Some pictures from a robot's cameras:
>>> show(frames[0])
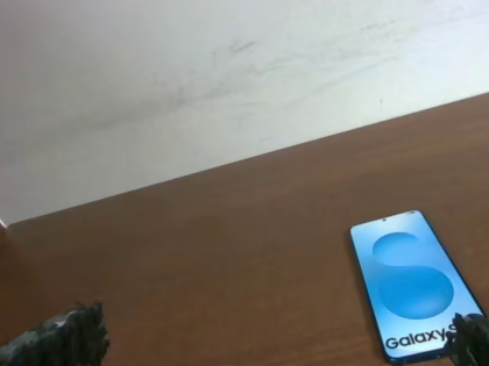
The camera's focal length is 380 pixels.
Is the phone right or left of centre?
Right
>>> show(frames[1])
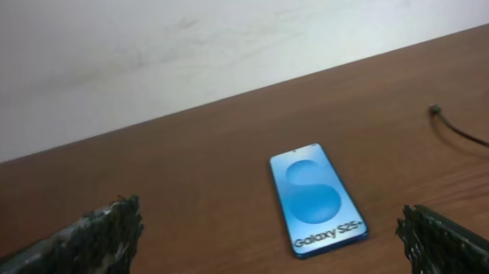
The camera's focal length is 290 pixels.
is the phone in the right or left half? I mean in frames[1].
Right
